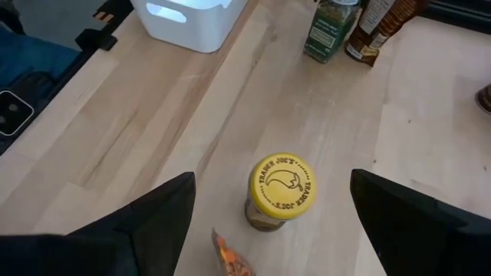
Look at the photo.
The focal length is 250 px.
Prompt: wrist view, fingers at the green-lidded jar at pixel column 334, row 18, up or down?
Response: up

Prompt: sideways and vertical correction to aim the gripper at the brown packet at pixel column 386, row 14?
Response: right: 164 mm, up: 93 mm

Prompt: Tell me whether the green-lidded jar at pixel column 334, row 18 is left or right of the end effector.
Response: right

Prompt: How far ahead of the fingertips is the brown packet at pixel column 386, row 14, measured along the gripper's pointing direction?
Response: 248 mm

